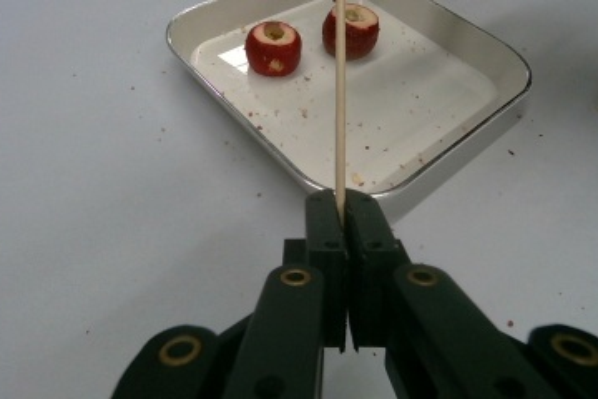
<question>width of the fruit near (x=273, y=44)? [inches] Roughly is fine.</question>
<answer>1 inch</answer>
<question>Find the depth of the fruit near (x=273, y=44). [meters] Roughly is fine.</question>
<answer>0.18 meters</answer>
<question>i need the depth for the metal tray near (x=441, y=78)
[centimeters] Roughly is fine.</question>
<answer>20 centimeters</answer>
